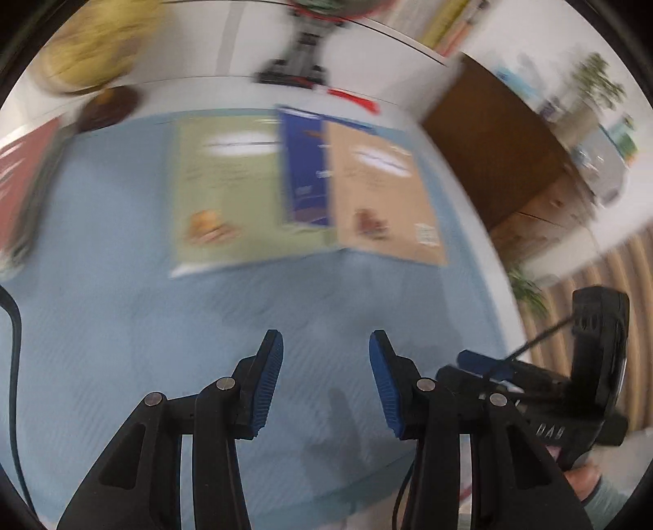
the point at (469,264) observed depth:
33.3 centimeters.
Distance (the point at (115,312), the brown cabinet at (502,163)):
64.0 centimeters.
depth of the brown cabinet at (502,163):
38.1 centimeters.
